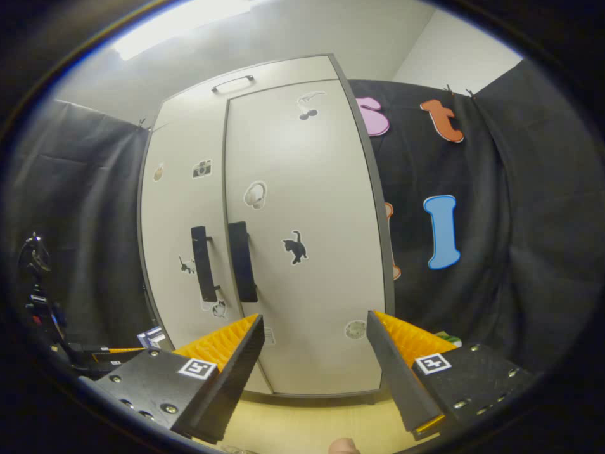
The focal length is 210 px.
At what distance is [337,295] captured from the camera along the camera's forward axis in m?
0.303

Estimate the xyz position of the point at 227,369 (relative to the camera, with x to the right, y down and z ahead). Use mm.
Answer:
(-38, 77, 70)

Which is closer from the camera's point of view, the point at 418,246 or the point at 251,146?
the point at 251,146

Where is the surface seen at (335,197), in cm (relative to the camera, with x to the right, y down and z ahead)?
(5.2, -5.4, 31.7)

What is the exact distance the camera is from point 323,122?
1.085 ft

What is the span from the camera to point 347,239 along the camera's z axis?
31.0 cm

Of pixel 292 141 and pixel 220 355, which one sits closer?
pixel 220 355

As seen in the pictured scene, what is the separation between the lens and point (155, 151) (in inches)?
14.06

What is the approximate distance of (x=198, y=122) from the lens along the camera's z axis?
35.9 cm

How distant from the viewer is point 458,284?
630mm

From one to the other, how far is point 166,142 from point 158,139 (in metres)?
0.042

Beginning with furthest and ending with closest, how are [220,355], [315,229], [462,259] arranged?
1. [462,259]
2. [315,229]
3. [220,355]

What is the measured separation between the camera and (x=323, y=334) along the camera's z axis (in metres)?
0.302

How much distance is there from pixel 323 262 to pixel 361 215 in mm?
103

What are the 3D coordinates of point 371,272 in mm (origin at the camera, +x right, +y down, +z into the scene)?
(109, 82, 300)

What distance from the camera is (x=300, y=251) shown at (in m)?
0.315

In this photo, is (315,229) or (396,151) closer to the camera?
(315,229)

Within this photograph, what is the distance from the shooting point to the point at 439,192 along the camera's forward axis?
62.3cm

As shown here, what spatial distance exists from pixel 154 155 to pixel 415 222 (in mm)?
830

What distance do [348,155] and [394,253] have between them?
0.505 metres

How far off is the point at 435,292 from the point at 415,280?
0.411ft

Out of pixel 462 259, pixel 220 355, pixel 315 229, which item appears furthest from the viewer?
pixel 462 259

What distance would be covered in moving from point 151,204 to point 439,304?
40.90 inches
